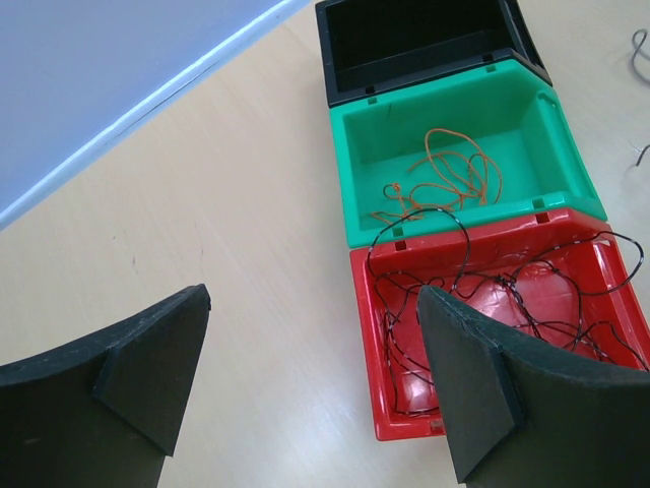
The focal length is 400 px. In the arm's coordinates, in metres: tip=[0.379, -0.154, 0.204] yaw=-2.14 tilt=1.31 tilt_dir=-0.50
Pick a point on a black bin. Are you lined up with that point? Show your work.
Black bin: at (416, 41)
Where the gripper would land, going straight down: (365, 342)
Gap right in the picture ≈ 0.057 m
Gap up in the picture ≈ 0.298 m
Picture right, in the arm's axes = (cos(yaw), sin(yaw)) = (cos(-2.14), sin(-2.14)) = (-0.539, -0.842)
Picture up, in the arm's axes = (-sin(yaw), cos(yaw)) = (0.842, -0.539)
Move = gap right × picture right + gap up × picture up = 0.057 × (-0.539, -0.842) + 0.298 × (0.842, -0.539) = (0.220, -0.209) m
New position = tip + move = (0.379, -0.154) + (0.220, -0.209) = (0.599, -0.363) m
Distance to move = √(0.220² + (-0.209)²) = 0.303 m
Lined up (within 0.02 m)? 0.303 ≥ 0.02, so no
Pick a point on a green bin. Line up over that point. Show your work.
Green bin: at (448, 153)
Where the gripper would land, going straight down: (365, 342)
Gap right in the picture ≈ 0.071 m
Gap up in the picture ≈ 0.171 m
Picture right, in the arm's axes = (cos(yaw), sin(yaw)) = (cos(-2.14), sin(-2.14)) = (-0.539, -0.842)
Picture up, in the arm's axes = (-sin(yaw), cos(yaw)) = (0.842, -0.539)
Move = gap right × picture right + gap up × picture up = 0.071 × (-0.539, -0.842) + 0.171 × (0.842, -0.539) = (0.106, -0.152) m
New position = tip + move = (0.379, -0.154) + (0.106, -0.152) = (0.485, -0.306) m
Distance to move = √(0.106² + (-0.152)²) = 0.185 m
Lined up to begin with (within 0.02 m)? 0.185 ≥ 0.02, so no
